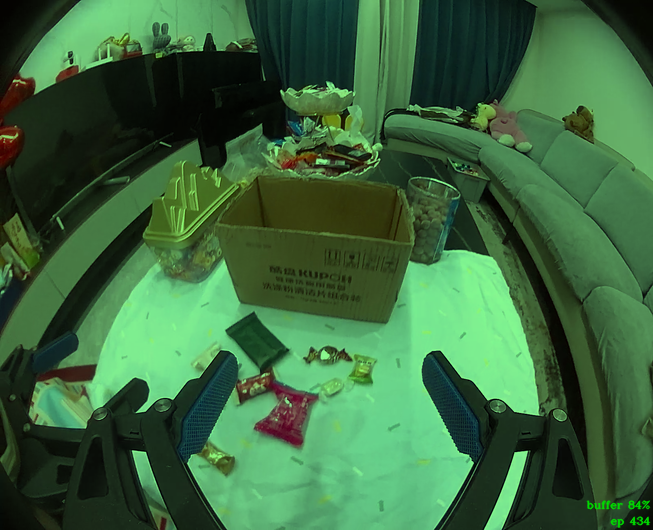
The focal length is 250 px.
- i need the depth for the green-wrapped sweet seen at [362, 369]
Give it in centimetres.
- 30 cm.
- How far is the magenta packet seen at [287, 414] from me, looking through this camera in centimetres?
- 25 cm.
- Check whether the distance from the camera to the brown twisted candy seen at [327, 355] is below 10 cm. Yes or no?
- No.
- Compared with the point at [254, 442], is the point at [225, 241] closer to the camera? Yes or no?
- No.
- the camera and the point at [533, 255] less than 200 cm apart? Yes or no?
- Yes.
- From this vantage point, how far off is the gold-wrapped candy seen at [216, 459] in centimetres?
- 21 cm.
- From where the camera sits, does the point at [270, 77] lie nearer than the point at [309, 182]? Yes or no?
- No.
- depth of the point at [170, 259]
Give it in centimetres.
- 38 cm.
